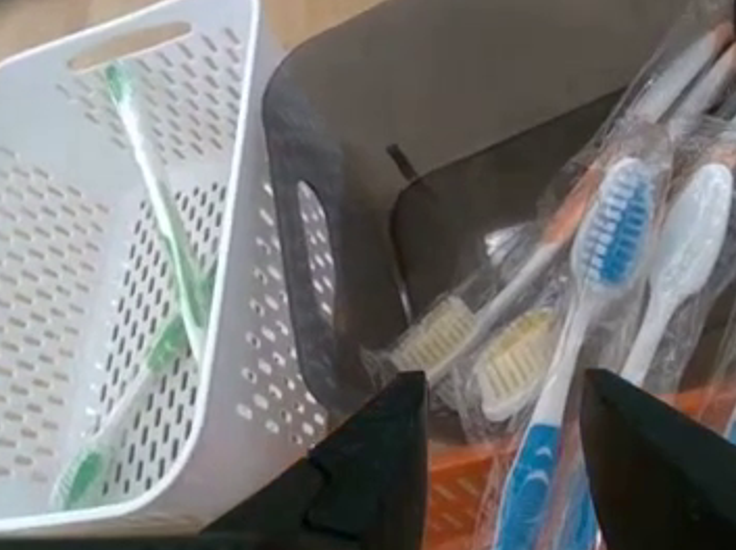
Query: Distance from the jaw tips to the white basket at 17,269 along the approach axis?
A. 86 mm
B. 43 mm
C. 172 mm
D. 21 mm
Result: C. 172 mm
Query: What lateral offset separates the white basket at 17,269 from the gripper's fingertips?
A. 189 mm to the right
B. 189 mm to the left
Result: B. 189 mm to the left
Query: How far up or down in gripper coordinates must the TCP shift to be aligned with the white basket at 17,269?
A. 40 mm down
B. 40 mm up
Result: A. 40 mm down
